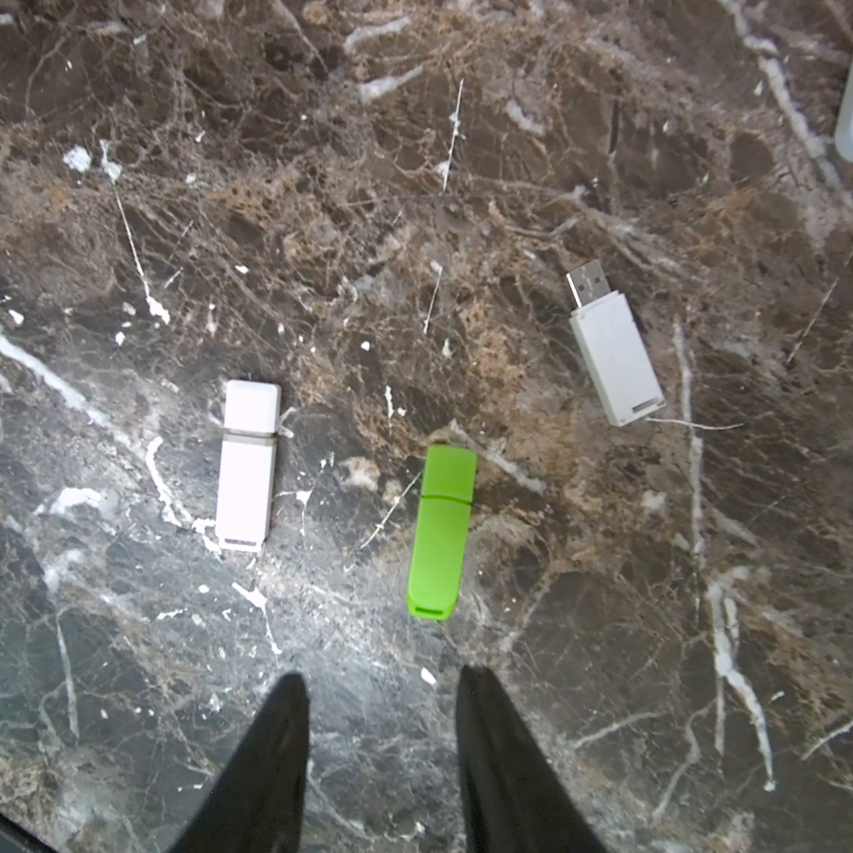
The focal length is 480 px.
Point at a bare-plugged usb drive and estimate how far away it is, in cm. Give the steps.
Location: (603, 321)
Opposite edges: (581, 267), (639, 417)
Apparent size = √((639 - 581)² + (417 - 267)²) = 161 px
Real size ≈ 5.3 cm
Depth = focal length × real size / apparent size = 480 × 5.3 / 161 = 15.8 cm
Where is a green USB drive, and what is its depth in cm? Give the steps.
Location: (451, 463)
Opposite edges: (430, 618), (453, 447)
Apparent size = √((453 - 430)² + (618 - 447)²) = 173 px
Real size ≈ 6.0 cm
Depth = focal length × real size / apparent size = 480 × 6.0 / 173 = 16.6 cm
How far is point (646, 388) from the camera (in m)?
0.167
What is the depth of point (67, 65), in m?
0.168
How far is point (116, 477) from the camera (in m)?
0.179
